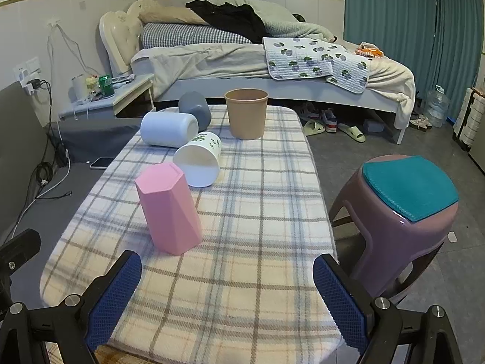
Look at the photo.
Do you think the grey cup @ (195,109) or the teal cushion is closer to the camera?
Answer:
the teal cushion
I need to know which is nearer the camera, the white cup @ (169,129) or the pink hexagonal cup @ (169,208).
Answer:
the pink hexagonal cup
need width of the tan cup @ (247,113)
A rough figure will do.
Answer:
approximately 76 millimetres
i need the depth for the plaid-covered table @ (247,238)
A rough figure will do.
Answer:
approximately 280 millimetres
